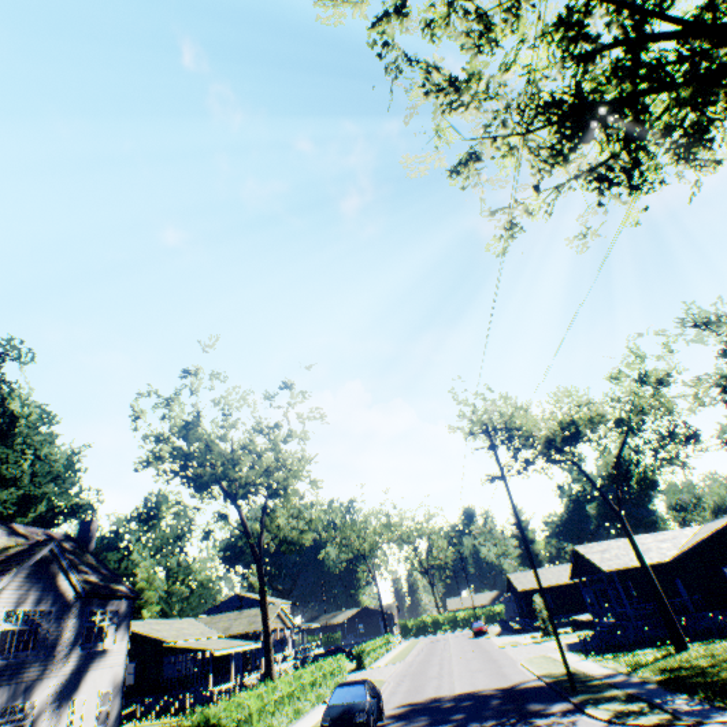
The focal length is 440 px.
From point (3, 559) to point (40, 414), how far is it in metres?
37.2

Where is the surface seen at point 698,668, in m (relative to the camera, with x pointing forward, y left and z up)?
(19.91, -14.24, -13.03)

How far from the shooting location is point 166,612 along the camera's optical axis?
237 feet

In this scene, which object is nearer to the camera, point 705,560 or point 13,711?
point 13,711

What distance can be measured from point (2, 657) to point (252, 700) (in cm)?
1112

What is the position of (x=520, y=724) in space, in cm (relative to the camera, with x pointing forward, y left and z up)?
(1560, -531, -1234)

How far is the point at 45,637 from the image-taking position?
2015cm

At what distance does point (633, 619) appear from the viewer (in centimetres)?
3216

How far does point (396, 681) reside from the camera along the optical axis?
30558 millimetres

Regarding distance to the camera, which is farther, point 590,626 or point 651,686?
point 590,626

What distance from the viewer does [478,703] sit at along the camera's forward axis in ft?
65.5

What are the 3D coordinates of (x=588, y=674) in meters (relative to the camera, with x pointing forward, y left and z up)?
(22.19, -10.74, -14.99)

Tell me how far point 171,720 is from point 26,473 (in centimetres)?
3434

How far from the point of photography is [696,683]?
1736 cm

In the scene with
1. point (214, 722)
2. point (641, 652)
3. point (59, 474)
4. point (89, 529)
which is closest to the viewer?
point (214, 722)

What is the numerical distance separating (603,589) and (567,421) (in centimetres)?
3774

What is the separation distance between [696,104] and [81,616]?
30.7 meters

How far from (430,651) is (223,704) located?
134ft

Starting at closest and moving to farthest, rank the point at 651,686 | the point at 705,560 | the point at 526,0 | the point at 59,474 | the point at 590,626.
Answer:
the point at 526,0
the point at 651,686
the point at 705,560
the point at 590,626
the point at 59,474

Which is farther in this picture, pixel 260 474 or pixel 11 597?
pixel 260 474

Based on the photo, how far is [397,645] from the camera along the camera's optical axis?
6612 cm

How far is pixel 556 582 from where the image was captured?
57732mm

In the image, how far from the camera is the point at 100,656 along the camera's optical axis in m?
23.0
